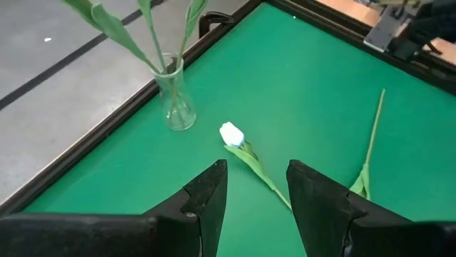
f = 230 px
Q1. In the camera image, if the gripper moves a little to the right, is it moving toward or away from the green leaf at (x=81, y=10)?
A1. away from

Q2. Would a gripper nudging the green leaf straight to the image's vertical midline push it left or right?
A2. right

